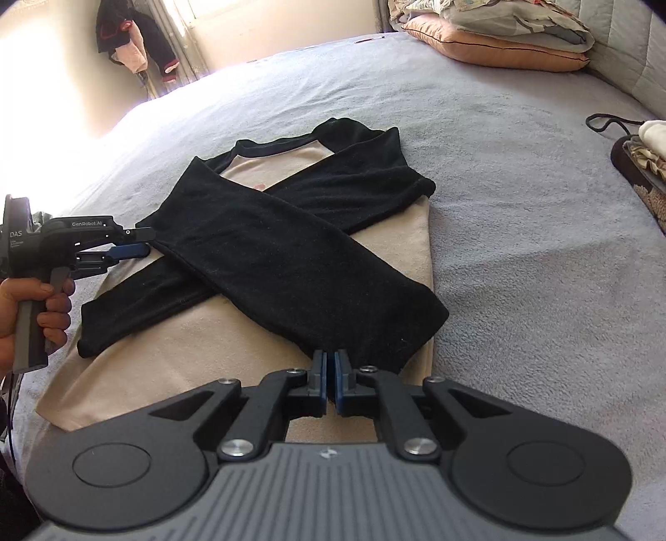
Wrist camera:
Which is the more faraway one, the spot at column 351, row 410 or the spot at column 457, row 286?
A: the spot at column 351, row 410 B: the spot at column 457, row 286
B
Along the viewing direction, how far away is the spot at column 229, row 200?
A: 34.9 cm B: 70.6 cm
A
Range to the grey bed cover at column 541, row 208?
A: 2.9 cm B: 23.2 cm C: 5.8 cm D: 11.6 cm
B
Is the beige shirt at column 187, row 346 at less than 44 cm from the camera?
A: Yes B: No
A
